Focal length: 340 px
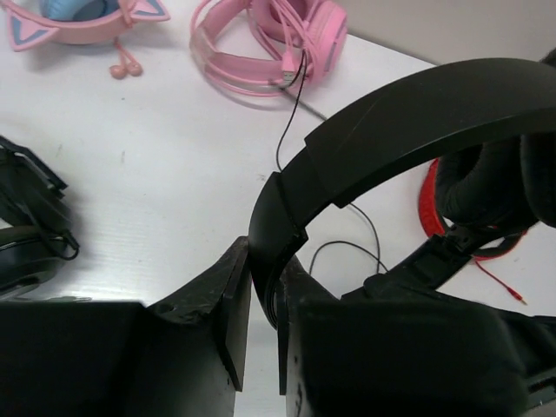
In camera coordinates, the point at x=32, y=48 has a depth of 398 mm.
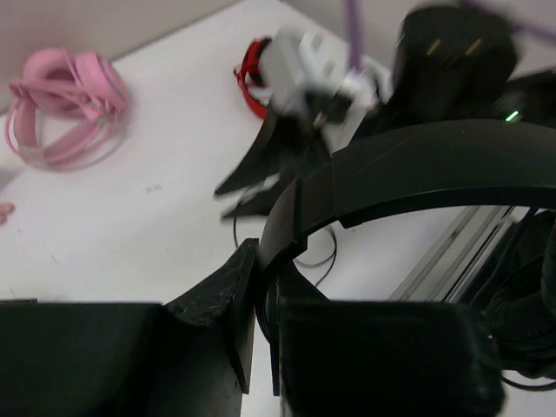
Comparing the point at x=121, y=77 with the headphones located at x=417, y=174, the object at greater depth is the point at x=121, y=77.
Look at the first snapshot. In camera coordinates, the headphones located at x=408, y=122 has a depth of 82 mm.
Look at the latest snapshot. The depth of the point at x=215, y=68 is 714 mm.
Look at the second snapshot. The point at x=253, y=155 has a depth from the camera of 285 mm.
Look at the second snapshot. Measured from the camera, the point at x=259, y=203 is 284 mm away.
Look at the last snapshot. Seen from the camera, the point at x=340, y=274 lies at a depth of 516 mm.
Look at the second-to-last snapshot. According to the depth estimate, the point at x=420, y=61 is 633 mm from the camera.
